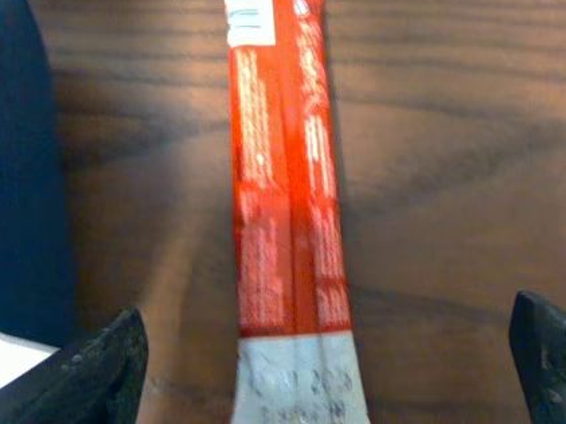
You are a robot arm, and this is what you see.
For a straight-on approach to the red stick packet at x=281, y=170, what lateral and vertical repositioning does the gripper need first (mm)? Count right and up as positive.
(-10, 23)
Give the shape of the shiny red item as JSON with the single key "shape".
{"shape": "long, narrow strip"}
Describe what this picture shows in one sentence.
A long, shiny red packet with whitish ends lies on a dark wood-grain surface between the dark tips of an open gripper, with a dark blue object and something white at the left edge.
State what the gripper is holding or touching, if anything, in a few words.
Nothing; its jaws are open.
